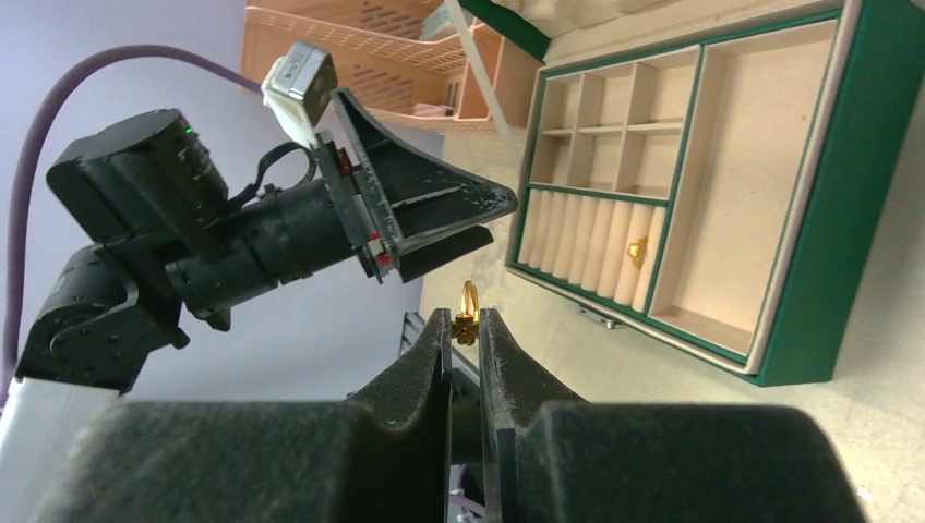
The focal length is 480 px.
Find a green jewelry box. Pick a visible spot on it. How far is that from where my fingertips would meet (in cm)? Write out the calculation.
Where the fingertips would meet: pixel (466, 317), depth ≈ 15.0 cm
Green jewelry box: pixel (715, 142), depth ≈ 25.3 cm
Ahead = object depth - fingertip depth = 25.3 - 15.0 = 10.3 cm
Right of the fingertips ≈ 13.3 cm
Down from the fingertips ≈ -8.4 cm
Straight-line distance = sqrt(ahead^2 + right^2 + down^2) = sqrt(10.3^2 + 13.3^2 + (-8.4)^2) = 18.8 cm
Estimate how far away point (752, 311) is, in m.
0.231
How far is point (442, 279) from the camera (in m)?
0.672
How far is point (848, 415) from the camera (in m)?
0.227
